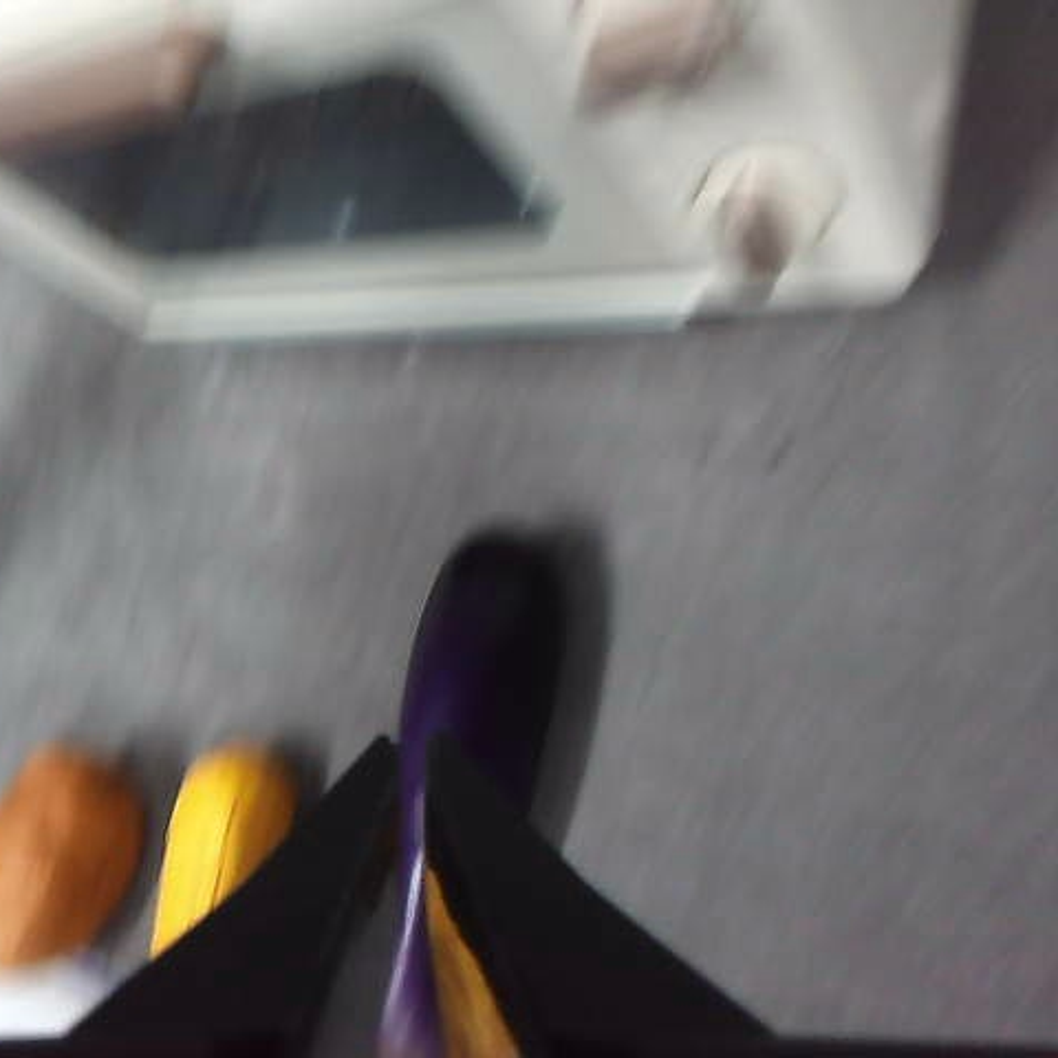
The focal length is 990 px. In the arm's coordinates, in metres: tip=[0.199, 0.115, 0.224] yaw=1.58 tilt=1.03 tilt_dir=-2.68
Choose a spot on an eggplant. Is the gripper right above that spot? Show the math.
Eggplant: pixel (477, 664)
Spot straight below the gripper: (845, 942)
Gap right in the picture ≈ -0.081 m
Gap up in the picture ≈ 0.080 m
Picture right, in the arm's axes = (cos(yaw), sin(yaw)) = (cos(1.58), sin(1.58)) = (-0.009, 1.000)
Picture up, in the arm's axes = (-sin(yaw), cos(yaw)) = (-1.000, -0.009)
Move = gap right × picture right + gap up × picture up = -0.081 × (-0.009, 1.000) + 0.080 × (-1.000, -0.009) = (-0.079, -0.082) m
New position = tip + move = (0.199, 0.115) + (-0.079, -0.082) = (0.120, 0.033) m
Distance to move = √((-0.079)² + (-0.082)²) = 0.114 m
Lined up (within 0.02 m)? 0.114 ≥ 0.02, so no
